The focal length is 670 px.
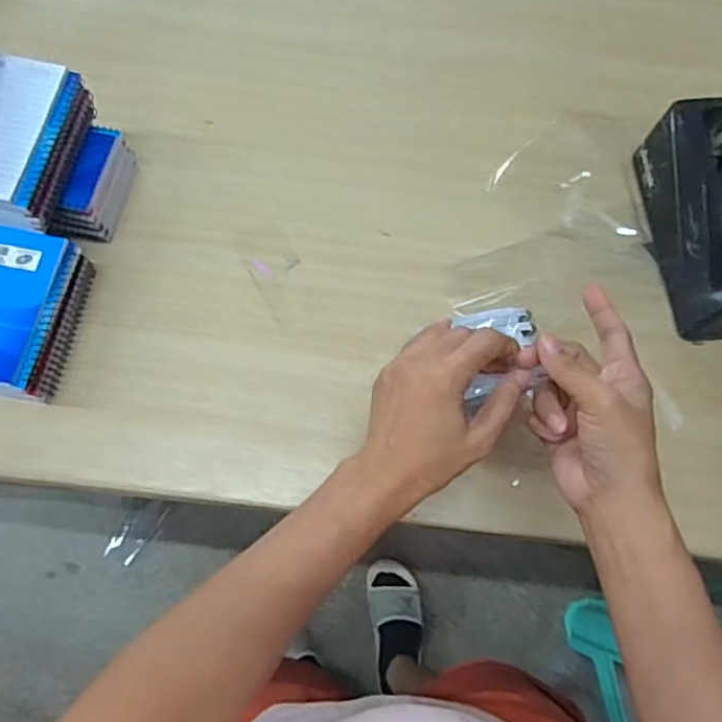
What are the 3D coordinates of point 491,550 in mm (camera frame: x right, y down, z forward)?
(277, 401, 1463)

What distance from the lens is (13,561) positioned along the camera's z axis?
1.464 metres

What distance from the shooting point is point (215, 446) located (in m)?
0.573

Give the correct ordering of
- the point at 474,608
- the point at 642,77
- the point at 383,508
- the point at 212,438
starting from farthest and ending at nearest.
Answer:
1. the point at 474,608
2. the point at 642,77
3. the point at 212,438
4. the point at 383,508

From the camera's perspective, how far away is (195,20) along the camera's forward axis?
0.712 metres

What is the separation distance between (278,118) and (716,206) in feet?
1.411

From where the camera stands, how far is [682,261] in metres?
0.615

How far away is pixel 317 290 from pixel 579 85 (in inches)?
16.10

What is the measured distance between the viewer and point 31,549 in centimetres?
146.7

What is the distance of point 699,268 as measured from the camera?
0.597 metres

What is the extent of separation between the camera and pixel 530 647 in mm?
1403

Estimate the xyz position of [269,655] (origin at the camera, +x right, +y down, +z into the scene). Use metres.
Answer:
(-0.050, 0.157, 0.367)

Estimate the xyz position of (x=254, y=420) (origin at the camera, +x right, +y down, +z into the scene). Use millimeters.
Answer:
(-93, 51, 579)

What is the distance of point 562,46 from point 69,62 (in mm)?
555

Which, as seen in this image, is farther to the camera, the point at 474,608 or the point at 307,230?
the point at 474,608

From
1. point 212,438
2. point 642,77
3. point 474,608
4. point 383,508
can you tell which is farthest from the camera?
point 474,608

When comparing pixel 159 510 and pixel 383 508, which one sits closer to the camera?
pixel 383 508

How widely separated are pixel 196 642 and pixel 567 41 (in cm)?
75.9

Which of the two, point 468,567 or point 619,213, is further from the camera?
point 468,567

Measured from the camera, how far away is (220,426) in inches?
22.65

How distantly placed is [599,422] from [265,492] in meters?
0.294

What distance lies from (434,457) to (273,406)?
0.704 ft

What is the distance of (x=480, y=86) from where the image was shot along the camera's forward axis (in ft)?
2.430
